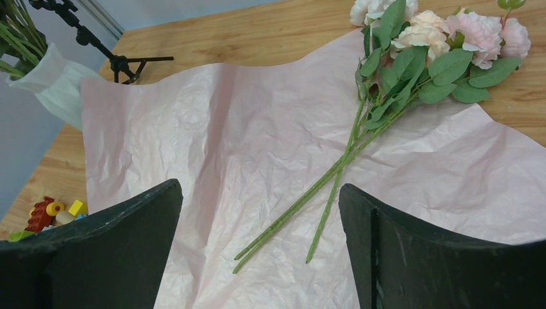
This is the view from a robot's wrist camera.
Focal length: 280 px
<question>To tow the vase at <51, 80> over to the flower at <514, 35>, which way should the robot drag it, left or right?</question>
<answer>right</answer>
<question>Measuring sideways from the vase, which edge of the frame, left or right, could a ruler reach in the shortest distance?</question>
<answer>left</answer>
<question>A puck slides from the flower at <514, 35> horizontally toward the right border of the image. Will it go over the image's central vertical line?</question>
<answer>no</answer>
